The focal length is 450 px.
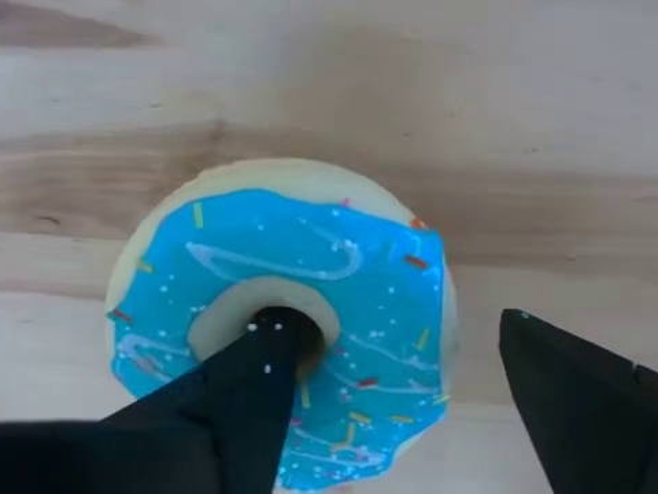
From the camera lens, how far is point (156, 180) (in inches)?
4.62

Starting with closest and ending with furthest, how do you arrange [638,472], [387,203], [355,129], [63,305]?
[638,472] < [387,203] < [355,129] < [63,305]

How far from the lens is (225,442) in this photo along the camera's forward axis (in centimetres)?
6.3

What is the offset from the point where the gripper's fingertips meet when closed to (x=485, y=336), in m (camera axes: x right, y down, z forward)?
(0.027, 0.006, 0.015)

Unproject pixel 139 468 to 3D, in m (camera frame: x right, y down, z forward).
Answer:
(-0.018, 0.021, 0.044)

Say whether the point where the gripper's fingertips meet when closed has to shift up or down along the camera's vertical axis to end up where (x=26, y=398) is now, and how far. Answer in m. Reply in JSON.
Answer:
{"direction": "down", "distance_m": 0.028}

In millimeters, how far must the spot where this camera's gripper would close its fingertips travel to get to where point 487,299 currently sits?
29

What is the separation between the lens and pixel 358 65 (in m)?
0.104

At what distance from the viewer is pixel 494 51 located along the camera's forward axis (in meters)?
0.100

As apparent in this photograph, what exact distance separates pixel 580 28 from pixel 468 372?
9.3 centimetres

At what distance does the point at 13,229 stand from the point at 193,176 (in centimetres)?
5.4

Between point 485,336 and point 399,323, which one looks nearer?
point 399,323

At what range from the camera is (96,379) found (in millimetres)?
139

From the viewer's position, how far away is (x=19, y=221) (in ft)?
0.409

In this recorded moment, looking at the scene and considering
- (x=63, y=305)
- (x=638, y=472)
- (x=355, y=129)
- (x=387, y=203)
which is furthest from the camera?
(x=63, y=305)

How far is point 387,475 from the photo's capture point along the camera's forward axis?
14.2 cm

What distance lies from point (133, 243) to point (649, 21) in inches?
4.83

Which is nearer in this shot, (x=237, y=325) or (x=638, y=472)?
(x=638, y=472)

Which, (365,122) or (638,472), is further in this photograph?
(365,122)

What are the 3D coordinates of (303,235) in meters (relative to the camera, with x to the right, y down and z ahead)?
(-0.005, -0.002, 0.086)

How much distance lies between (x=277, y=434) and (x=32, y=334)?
0.092 meters

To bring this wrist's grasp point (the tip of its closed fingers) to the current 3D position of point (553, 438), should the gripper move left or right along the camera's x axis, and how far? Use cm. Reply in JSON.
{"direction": "right", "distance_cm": 2.4}

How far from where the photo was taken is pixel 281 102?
0.108 metres

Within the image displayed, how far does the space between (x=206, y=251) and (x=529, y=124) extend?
80 millimetres

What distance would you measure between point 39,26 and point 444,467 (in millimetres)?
163

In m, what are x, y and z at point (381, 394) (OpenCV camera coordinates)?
(0.012, 0.032, 0.096)

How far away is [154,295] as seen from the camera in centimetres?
9.4
